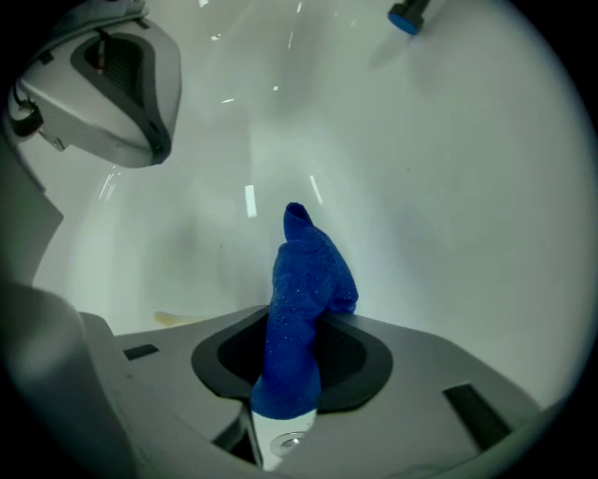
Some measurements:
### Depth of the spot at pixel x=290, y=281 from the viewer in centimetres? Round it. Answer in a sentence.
Seen from the camera, the spot at pixel x=290, y=281 lies at a depth of 9 cm.

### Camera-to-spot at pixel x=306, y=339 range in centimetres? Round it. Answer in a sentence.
Relative to the camera, the spot at pixel x=306, y=339 sits at a depth of 8 cm.

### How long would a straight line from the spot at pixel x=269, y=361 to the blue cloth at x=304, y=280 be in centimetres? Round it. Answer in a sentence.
The direct distance between the spot at pixel x=269, y=361 and the blue cloth at x=304, y=280 works out to 6 cm.

